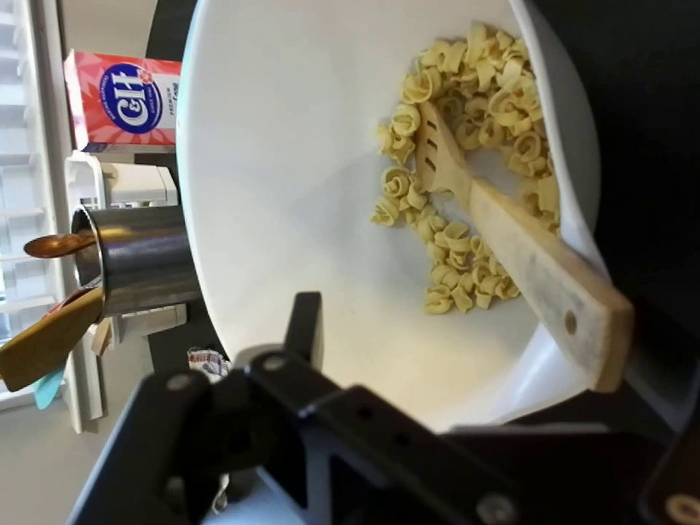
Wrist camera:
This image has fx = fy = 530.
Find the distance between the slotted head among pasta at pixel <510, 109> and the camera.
Approximately 30.8 centimeters.
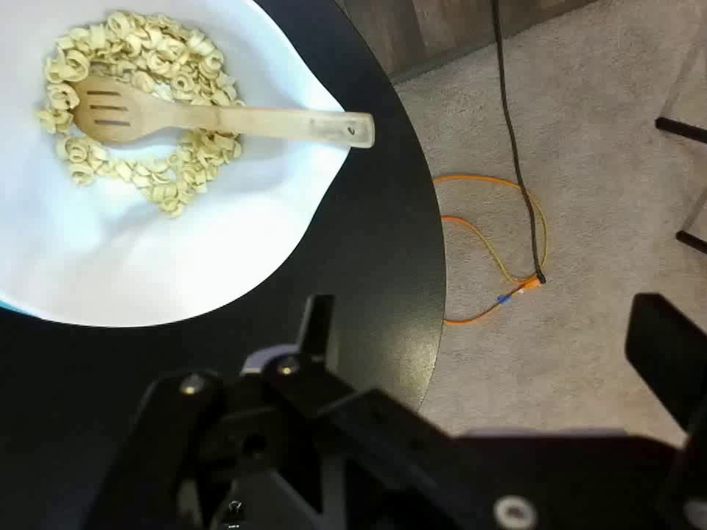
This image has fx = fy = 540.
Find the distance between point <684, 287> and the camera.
Approximately 198.3 centimeters.
